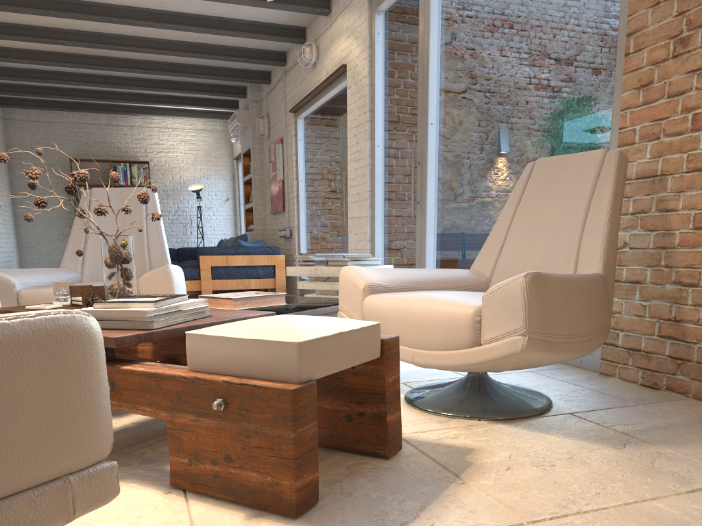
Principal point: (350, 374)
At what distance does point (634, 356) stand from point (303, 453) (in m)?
1.90

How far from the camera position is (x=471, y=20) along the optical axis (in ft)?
12.5

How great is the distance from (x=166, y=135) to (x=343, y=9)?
6.60m

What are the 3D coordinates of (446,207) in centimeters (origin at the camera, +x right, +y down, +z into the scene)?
(69, -120, 430)

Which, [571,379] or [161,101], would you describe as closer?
[571,379]

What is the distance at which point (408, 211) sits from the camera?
16.0ft

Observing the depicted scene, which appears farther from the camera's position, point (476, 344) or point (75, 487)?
point (476, 344)

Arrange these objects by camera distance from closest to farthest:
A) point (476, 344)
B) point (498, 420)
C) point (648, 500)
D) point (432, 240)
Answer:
point (648, 500), point (476, 344), point (498, 420), point (432, 240)

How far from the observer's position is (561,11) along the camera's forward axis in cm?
305

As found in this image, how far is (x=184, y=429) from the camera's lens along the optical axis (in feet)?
4.89

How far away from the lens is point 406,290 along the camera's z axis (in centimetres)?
252

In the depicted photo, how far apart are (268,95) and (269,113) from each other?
0.79 feet

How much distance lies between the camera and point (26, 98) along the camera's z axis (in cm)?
970

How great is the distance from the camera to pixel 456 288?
8.60ft

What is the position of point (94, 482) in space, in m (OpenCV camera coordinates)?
(-0.41, 0.17, 0.95)

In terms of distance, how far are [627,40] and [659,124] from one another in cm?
43

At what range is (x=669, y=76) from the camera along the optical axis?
238cm

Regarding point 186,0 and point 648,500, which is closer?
point 648,500

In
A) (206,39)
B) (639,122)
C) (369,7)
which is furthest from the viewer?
(206,39)

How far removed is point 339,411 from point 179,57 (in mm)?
7596

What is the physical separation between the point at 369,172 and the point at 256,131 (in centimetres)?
408

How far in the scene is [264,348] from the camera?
4.51 ft

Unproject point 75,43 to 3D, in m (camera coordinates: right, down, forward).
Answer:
(-3.11, -3.74, 6.74)
